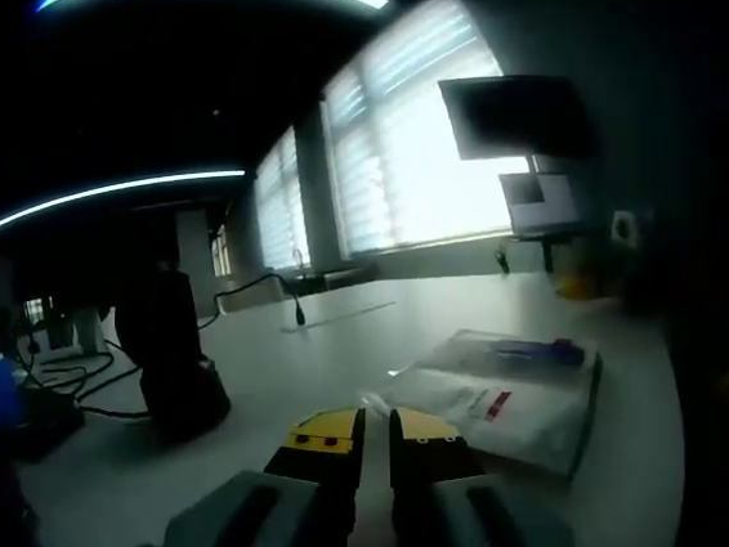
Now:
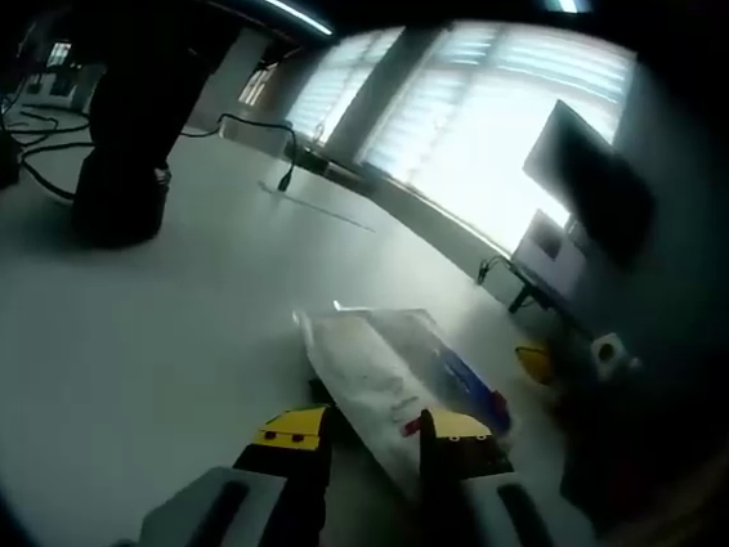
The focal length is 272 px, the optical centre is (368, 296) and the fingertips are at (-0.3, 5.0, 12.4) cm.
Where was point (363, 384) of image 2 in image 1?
[439, 409]
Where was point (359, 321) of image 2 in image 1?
[417, 371]
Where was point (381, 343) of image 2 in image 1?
[440, 374]
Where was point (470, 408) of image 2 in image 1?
[538, 367]
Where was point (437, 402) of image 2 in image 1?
[504, 383]
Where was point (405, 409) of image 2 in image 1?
[479, 404]
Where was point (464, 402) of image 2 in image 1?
[529, 367]
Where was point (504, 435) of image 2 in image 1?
[577, 368]
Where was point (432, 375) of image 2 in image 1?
[491, 367]
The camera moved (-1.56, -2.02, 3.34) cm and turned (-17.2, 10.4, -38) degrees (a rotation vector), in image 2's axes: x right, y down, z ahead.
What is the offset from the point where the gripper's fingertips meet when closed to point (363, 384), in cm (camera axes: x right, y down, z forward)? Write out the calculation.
Match in image 1: (439, 409)
Lens distortion: too large to triangulate
Estimated depth ≈ 14.5 cm
Right of the camera ≈ -0.3 cm
Down from the camera ≈ 4.9 cm
From the fingertips = (right, down, depth) - fingertips = (-0.3, 4.9, 14.5) - (-0.3, 5.0, 12.4) = (0.0, -0.1, 2.1) cm
Is that point where the fingertips would close? no
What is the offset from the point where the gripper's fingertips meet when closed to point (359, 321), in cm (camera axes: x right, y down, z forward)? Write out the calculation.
Match in image 1: (417, 371)
Lens distortion: too large to triangulate
Estimated depth ≈ 19.0 cm
Right of the camera = (x - centre x) · depth / focal length = (359 - 368) · 19.0 / 272 = -0.6 cm
Down from the camera = (y - centre y) · depth / focal length = (321 - 296) · 19.0 / 272 = 1.7 cm
From the fingertips = (right, down, depth) - fingertips = (-0.6, 1.7, 19.0) - (-0.3, 5.0, 12.4) = (-0.3, -3.3, 6.6) cm
Is that point where the fingertips would close? no
